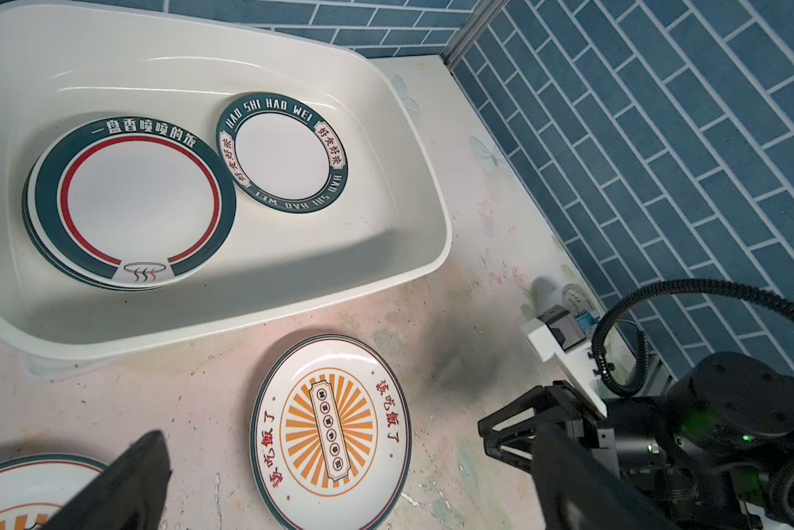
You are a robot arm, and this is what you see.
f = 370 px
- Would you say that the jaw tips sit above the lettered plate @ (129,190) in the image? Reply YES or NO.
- NO.
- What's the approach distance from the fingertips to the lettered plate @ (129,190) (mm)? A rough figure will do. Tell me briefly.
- 297 millimeters ahead.
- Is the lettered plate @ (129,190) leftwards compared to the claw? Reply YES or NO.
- YES
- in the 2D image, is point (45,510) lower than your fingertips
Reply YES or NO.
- YES.
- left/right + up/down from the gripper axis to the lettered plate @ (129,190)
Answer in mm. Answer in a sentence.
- Move the gripper 219 millimeters to the left and 49 millimeters down.
